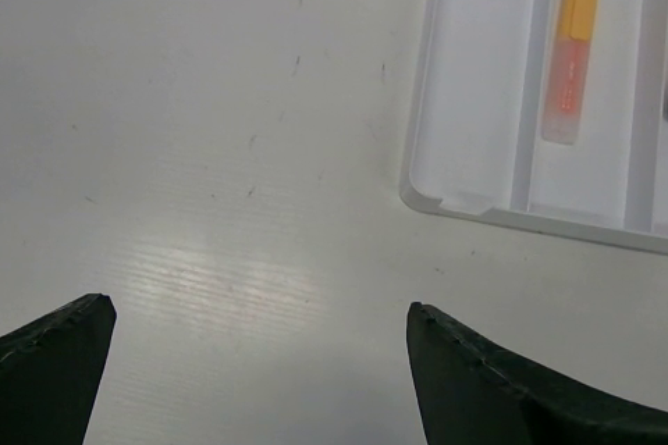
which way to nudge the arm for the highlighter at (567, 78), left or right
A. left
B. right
B.

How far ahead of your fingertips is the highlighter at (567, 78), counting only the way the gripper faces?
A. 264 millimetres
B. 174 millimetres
A.

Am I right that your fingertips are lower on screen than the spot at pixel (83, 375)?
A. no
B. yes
A.

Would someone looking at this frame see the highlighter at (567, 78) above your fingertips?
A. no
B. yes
B.

